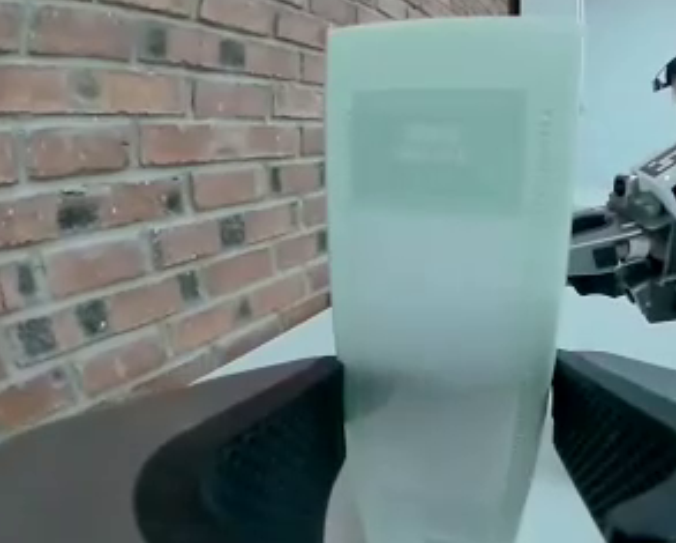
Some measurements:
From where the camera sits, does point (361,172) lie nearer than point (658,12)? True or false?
True.
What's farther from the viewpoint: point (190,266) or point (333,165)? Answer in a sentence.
In this photo, of point (190,266) and point (333,165), the more distant one is point (190,266).
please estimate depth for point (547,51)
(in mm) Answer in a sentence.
From where the picture was taken, point (547,51) is about 49 mm away.
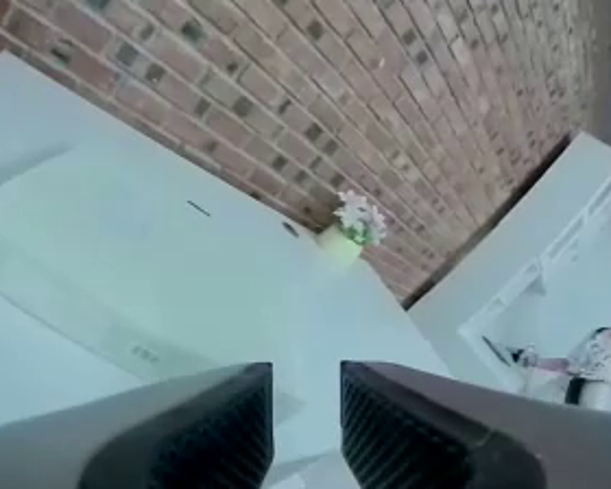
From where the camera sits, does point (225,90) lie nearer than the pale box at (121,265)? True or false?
False.
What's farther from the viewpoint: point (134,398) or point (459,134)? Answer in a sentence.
In this photo, of point (134,398) and point (459,134), the more distant one is point (459,134).
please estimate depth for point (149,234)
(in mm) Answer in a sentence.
From where the picture was taken, point (149,234) is about 332 mm away.
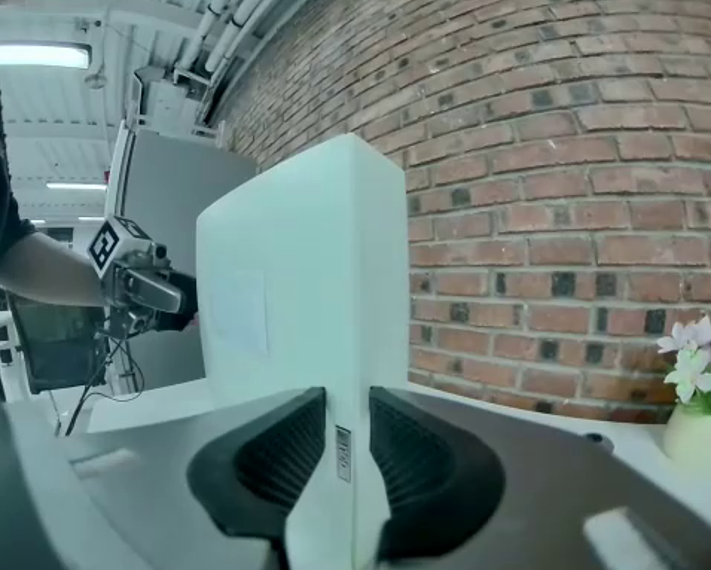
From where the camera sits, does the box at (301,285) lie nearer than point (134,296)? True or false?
True.
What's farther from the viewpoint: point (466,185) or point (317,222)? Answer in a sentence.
In this photo, of point (466,185) and point (317,222), the more distant one is point (466,185).
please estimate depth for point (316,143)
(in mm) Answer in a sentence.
From where the picture was taken, point (316,143) is about 693 mm away.
